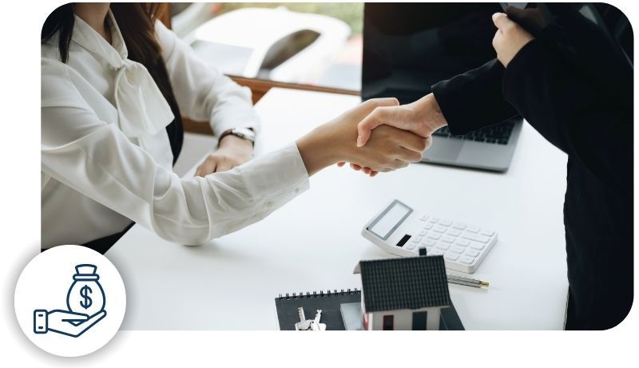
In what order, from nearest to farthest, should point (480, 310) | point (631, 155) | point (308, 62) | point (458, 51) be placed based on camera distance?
point (631, 155), point (480, 310), point (458, 51), point (308, 62)

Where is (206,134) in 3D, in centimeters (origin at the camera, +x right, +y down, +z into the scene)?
(-37, -16, 221)

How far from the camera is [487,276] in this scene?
101 cm

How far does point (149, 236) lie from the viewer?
43.2 inches

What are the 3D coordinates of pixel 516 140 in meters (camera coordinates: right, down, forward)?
(0.41, -0.09, 1.40)

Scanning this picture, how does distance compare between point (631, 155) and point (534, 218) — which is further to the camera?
point (534, 218)

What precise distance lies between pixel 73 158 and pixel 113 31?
33 cm

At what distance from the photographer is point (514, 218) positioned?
1161mm

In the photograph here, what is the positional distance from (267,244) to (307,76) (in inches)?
42.1

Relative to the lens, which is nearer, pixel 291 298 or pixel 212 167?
pixel 291 298

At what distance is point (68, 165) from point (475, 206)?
0.69 m

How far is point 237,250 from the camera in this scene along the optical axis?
3.54ft

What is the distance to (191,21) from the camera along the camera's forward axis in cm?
216

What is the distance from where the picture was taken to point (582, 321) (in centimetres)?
93

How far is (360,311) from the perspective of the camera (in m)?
0.93

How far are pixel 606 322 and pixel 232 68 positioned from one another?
1480 mm

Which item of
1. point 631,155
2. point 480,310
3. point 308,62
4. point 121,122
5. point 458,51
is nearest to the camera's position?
point 631,155

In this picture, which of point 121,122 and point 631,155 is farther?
point 121,122

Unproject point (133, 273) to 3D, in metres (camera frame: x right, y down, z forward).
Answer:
(-0.28, 0.13, 1.01)

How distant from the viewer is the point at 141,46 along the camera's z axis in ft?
4.32

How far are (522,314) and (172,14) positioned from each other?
157 cm

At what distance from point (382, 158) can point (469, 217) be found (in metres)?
0.19

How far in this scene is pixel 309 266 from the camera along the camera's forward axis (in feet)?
3.40
